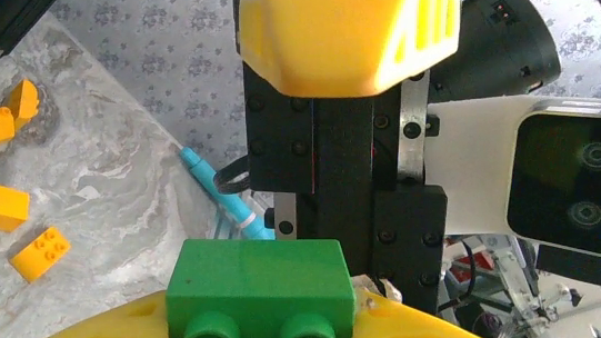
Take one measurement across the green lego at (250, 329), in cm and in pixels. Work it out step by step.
True span ≈ 3.0 cm
Opposite edges: (169, 329), (351, 329)
Span in pixels = 351 - 169 = 182 px
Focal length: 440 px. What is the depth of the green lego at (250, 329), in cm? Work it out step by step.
Distance from the camera = focal length · true span / span in pixels = 440 · 3.0 / 182 = 7.3 cm
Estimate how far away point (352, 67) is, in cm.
6.8
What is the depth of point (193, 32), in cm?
75.9
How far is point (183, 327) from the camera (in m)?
0.072
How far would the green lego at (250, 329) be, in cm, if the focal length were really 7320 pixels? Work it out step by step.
Distance from the camera = focal length · true span / span in pixels = 7320 · 3.0 / 182 = 120.7 cm
